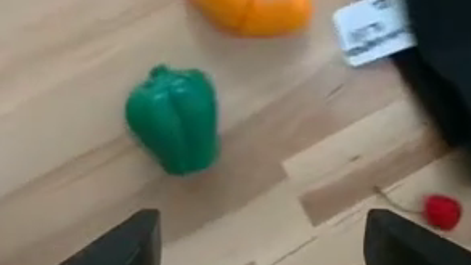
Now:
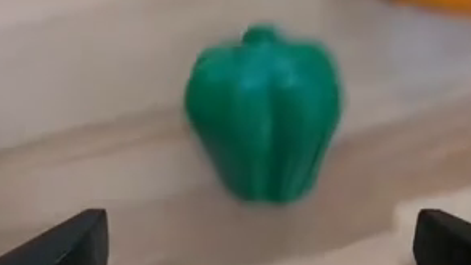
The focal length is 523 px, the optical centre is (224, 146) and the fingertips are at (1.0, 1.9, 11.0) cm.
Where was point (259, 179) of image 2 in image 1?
[182, 158]
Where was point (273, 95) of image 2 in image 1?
[173, 101]
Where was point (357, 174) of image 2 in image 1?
[251, 147]
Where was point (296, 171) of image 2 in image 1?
[202, 145]
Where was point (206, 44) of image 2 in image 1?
[131, 88]
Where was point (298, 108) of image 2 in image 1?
[189, 105]
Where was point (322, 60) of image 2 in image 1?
[200, 77]
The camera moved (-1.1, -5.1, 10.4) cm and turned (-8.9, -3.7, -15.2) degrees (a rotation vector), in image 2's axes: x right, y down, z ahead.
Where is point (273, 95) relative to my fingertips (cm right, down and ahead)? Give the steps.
Same point in image 1: (173, 101)
Lens distortion: small
Corrected for the turn = (173, 101) rotated by (8.9, 3.7, 15.2) degrees = (230, 11)
Parallax in y = 11 - 95 = -84 px
Pixels from centre = 11 - 146 = -135 px
Depth = (focal length * move down - pixels from centre * move ahead) / parallax = (523 * (-5.1) - (-135) * 10.4) / (-84) = (-2667.3 - (-1404)) / (-84) = -1263.3 / (-84) = 15.0 cm
Right of the camera = (x - centre x) * depth / focal length = (273 - 224) * 15.0 / 523 = 1.4 cm
Down from the camera = (y - centre y) * depth / focal length = (95 - 146) * 15.0 / 523 = -1.5 cm
Offset = (right, down, depth) - fingertips = (1.4, -1.5, 15.0) - (1.0, 1.9, 11.0) = (0.4, -3.4, 4.0) cm
Between the fingers? no
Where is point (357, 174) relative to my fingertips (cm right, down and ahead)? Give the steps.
Same point in image 1: (251, 147)
Lens distortion: small
Corrected for the turn = (251, 147) rotated by (8.9, 3.7, 15.2) degrees = (295, 78)
Parallax in y = 78 - 174 = -96 px
Pixels from centre = 78 - 146 = -68 px
Depth = (focal length * move down - pixels from centre * move ahead) / parallax = (523 * (-5.1) - (-68) * 10.4) / (-96) = (-2667.3 - (-707.2)) / (-96) = -1960.1 / (-96) = 20.4 cm
Right of the camera = (x - centre x) * depth / focal length = (357 - 224) * 20.4 / 523 = 5.2 cm
Down from the camera = (y - centre y) * depth / focal length = (174 - 146) * 20.4 / 523 = 1.1 cm
Offset = (right, down, depth) - fingertips = (5.2, 1.1, 20.4) - (1.0, 1.9, 11.0) = (4.2, -0.8, 9.4) cm
Between the fingers? no
